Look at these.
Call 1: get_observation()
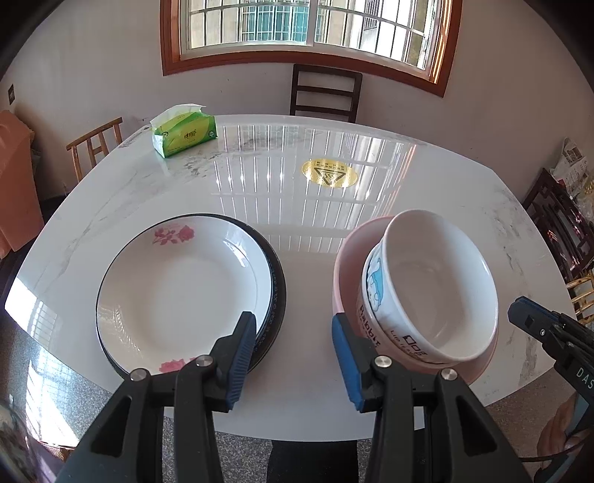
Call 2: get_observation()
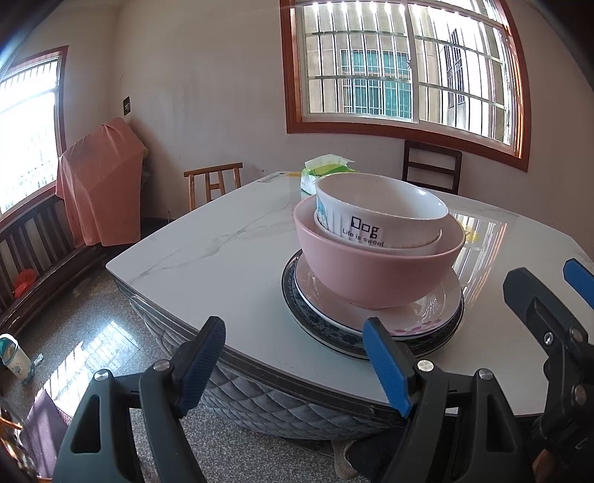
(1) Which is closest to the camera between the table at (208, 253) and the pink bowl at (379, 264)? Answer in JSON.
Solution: {"result": "pink bowl"}
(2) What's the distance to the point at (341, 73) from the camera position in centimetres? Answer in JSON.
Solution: {"result_cm": 110.3}
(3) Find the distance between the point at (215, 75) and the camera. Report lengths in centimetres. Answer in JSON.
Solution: {"result_cm": 118.0}
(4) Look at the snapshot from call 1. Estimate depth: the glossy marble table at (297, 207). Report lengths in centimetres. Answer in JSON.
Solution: {"result_cm": 31.0}
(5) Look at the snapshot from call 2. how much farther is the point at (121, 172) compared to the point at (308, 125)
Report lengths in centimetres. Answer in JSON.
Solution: {"result_cm": 28.3}
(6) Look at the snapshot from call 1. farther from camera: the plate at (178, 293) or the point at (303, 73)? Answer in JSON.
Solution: {"result": "point at (303, 73)"}
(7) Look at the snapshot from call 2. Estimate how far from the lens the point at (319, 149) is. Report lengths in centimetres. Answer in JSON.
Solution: {"result_cm": 124.4}
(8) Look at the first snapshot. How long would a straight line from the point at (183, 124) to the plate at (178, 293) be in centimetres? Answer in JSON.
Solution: {"result_cm": 38.4}
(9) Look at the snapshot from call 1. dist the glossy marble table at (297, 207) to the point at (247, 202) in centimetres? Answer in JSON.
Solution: {"result_cm": 7.0}
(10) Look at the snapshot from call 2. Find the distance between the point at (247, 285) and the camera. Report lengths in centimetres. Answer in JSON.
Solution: {"result_cm": 27.4}
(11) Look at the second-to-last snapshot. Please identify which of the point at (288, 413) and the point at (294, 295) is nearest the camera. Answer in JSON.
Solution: {"result": "point at (288, 413)"}
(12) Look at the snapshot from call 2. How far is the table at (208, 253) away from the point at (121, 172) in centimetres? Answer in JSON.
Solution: {"result_cm": 190.7}
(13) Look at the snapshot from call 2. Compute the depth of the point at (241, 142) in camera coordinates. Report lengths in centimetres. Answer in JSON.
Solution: {"result_cm": 140.4}
